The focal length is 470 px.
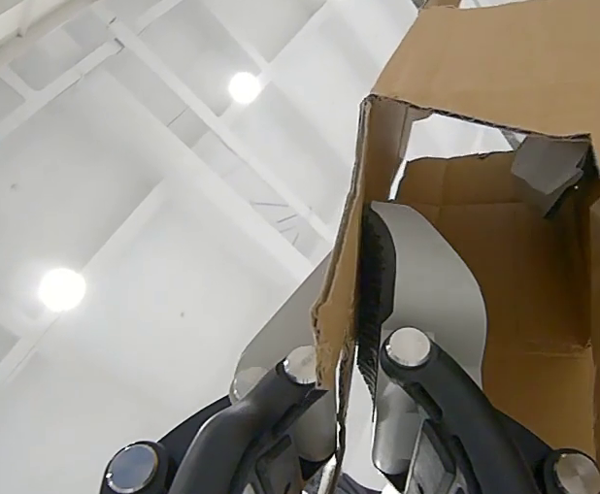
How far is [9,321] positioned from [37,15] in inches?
103.66

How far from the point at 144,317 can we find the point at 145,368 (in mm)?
442

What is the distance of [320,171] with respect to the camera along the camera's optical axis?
519.4cm

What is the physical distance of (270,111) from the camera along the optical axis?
198.32 inches

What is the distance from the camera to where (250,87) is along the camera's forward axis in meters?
4.93

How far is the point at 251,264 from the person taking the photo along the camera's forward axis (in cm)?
474.3

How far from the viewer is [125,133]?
4517mm

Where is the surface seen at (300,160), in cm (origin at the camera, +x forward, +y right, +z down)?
(511.9, -11.0, -87.8)

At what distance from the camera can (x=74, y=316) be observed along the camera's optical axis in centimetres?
427.9

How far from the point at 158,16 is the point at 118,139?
51.24 inches

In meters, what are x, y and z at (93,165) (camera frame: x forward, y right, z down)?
(4.431, -1.890, -0.694)

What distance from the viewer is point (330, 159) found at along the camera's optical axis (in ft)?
17.23

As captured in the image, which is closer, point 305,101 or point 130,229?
point 130,229

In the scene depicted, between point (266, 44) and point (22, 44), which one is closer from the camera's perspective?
point (22, 44)

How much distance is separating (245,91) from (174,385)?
2.92 m

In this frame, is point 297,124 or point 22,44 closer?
point 22,44

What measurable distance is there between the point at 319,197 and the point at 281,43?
5.730 ft

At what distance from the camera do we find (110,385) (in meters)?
4.32

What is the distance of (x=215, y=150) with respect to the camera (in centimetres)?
476.3

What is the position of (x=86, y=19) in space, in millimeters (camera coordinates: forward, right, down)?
(4520, -2017, -2069)

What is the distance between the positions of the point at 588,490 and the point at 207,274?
465.8 centimetres
